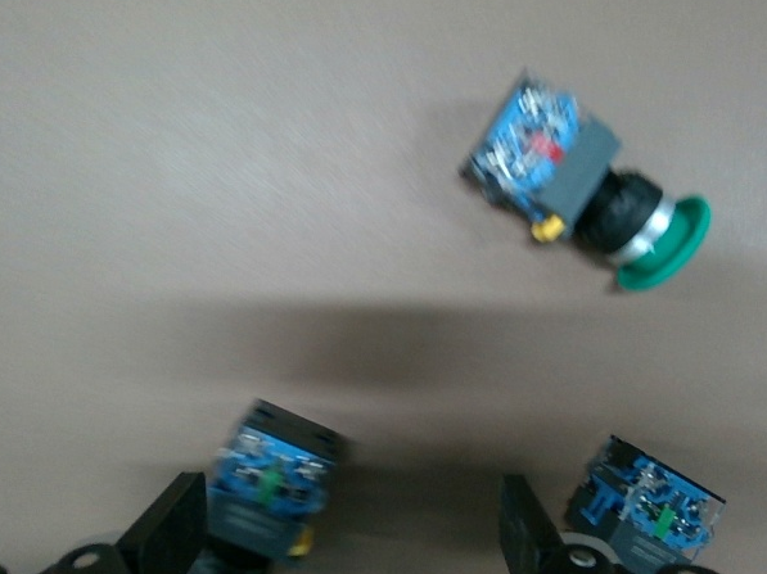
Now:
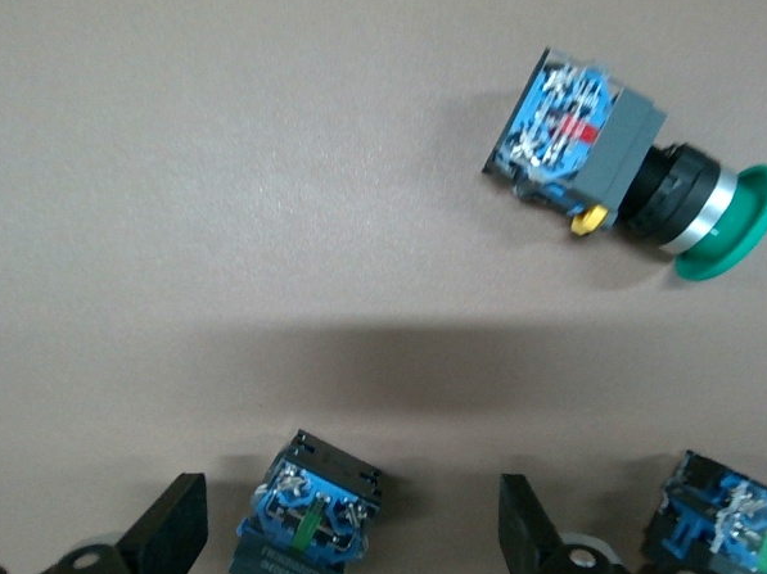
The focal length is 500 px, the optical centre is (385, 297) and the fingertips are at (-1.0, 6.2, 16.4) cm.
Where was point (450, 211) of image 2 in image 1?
[426, 207]
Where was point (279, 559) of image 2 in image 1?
[243, 513]
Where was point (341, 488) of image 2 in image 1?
[299, 448]
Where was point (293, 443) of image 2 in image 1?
[253, 411]
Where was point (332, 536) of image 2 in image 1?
[291, 490]
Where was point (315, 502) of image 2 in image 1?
[274, 462]
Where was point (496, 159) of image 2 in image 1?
[473, 166]
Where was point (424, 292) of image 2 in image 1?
[396, 277]
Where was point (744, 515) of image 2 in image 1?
[649, 490]
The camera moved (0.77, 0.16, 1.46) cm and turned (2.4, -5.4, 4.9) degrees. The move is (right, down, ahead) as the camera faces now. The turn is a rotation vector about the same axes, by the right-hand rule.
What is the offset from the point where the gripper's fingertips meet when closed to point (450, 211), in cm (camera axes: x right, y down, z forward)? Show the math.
Match in image 1: (426, 207)
Lens distortion: small
Without the rotation = (426, 207) rotated by (-2.4, 5.4, -4.9) degrees = (466, 222)
Disparity in x = 466 - 450 = 16 px
Pixels from centre = 466 - 385 = 81 px
Depth = (focal length · move right - pixels from centre · move ahead) / disparity = (500 · 0.77 - 81 · 1.46) / 16 = (385 - 118.26) / 16 = 266.74 / 16 = 16.7 cm
Right of the camera = (x - centre x) · depth / focal length = (450 - 385) · 16.7 / 500 = 2.2 cm
Down from the camera = (y - centre y) · depth / focal length = (211 - 297) · 16.7 / 500 = -2.9 cm
From the fingertips = (right, down, depth) - fingertips = (2.2, -2.9, 16.7) - (-1.0, 6.2, 16.4) = (3.2, -9.1, 0.3) cm
Between the fingers? no
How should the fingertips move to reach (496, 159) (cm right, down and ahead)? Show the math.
Match in image 1: (473, 166)
Lens distortion: small
Without the rotation = (473, 166) rotated by (-2.4, 5.4, -4.9) degrees = (510, 177)
Disparity in y = 177 - 159 = 18 px
Pixels from centre = 177 - 297 = -120 px
Depth = (focal length · move down - pixels from centre · move ahead) / disparity = (500 · 0.16 - (-120) · 1.46) / 18 = (80 - (-175.2)) / 18 = 255.2 / 18 = 14.2 cm
Right of the camera = (x - centre x) · depth / focal length = (496 - 385) · 14.2 / 500 = 3.2 cm
Down from the camera = (y - centre y) · depth / focal length = (159 - 297) · 14.2 / 500 = -3.9 cm
From the fingertips = (right, down, depth) - fingertips = (3.2, -3.9, 14.2) - (-1.0, 6.2, 16.4) = (4.2, -10.1, -2.2) cm
Between the fingers? no
